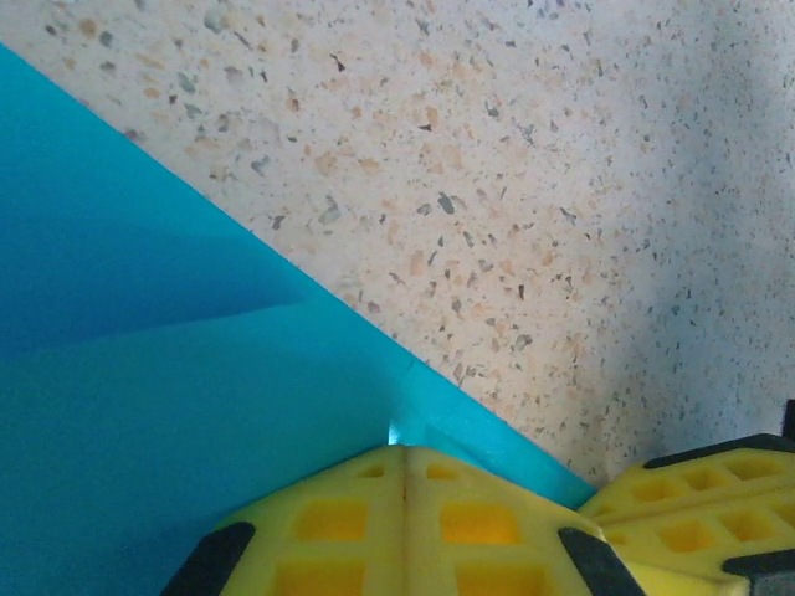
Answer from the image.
- Is the cyan-blue paper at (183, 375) inside 30 mm of the manipulator's finger tips?
- no
